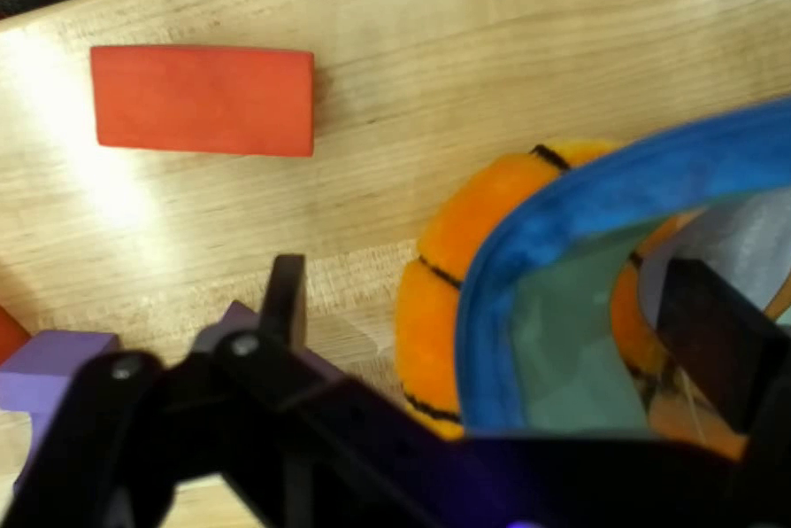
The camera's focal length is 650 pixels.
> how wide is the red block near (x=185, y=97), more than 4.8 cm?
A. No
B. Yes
A. No
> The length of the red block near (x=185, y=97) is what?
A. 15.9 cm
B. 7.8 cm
B. 7.8 cm
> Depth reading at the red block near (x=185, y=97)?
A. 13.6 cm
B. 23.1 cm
B. 23.1 cm
